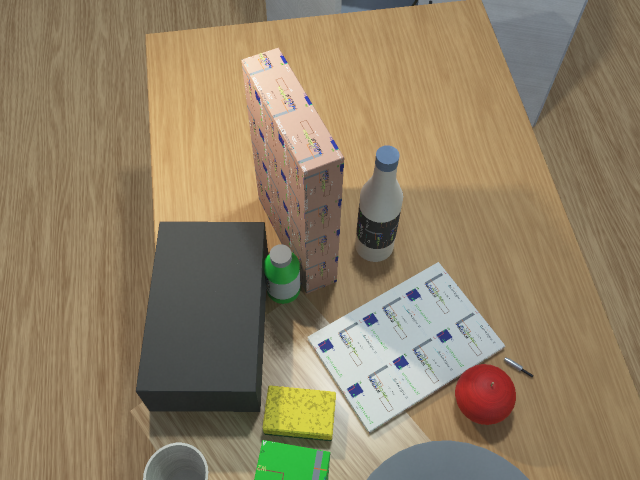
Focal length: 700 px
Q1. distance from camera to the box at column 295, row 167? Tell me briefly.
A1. Depth: 80.7 centimeters.

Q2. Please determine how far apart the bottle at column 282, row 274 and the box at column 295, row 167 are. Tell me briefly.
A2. Somewhere around 21.0 centimeters.

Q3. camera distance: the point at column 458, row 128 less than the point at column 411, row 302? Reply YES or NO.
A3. NO.

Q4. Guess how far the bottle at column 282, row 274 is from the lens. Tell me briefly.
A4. I'd estimate 96.8 centimeters.

